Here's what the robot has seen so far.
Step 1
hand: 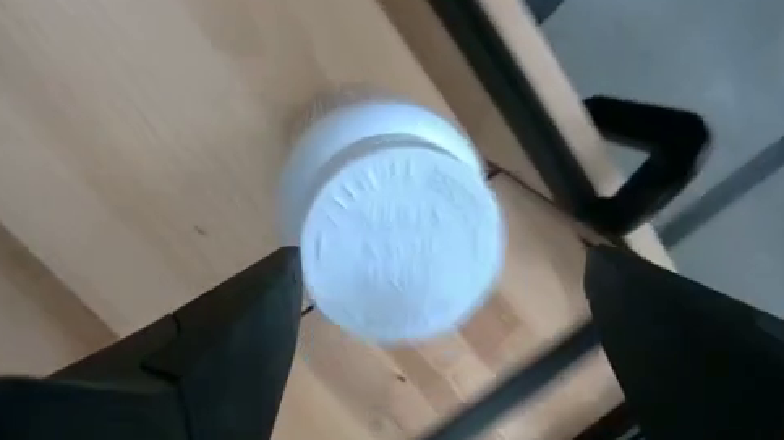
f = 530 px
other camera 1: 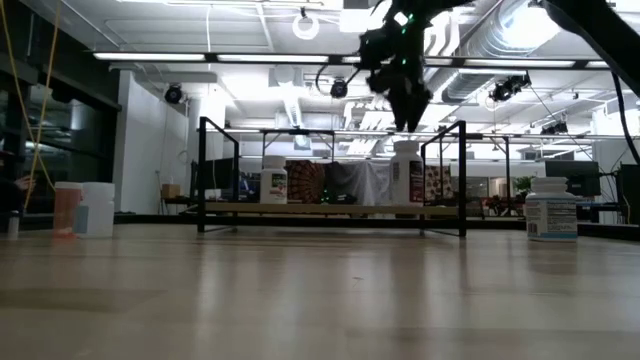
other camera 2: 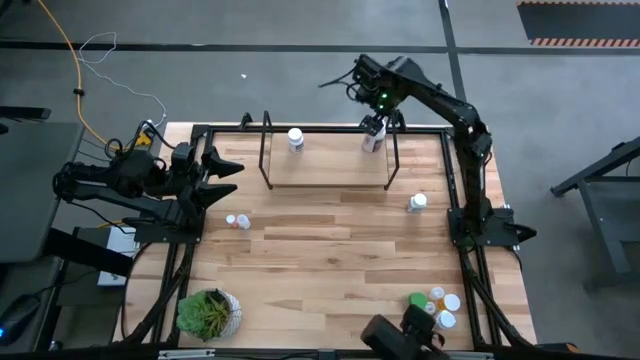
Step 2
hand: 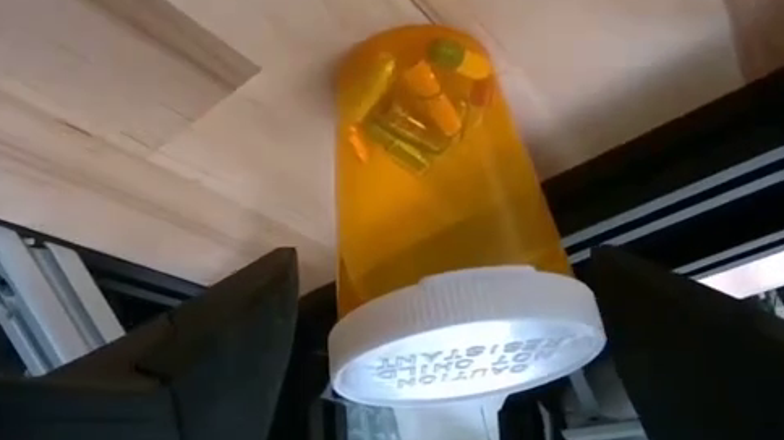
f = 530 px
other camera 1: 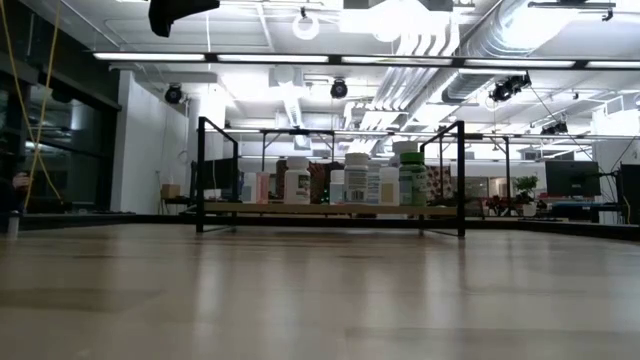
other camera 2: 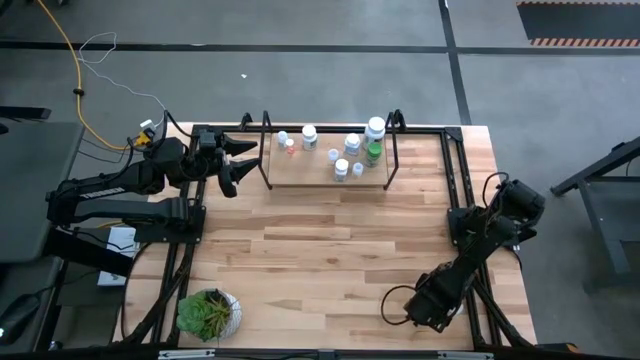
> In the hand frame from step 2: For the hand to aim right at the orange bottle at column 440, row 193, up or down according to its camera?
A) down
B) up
B)
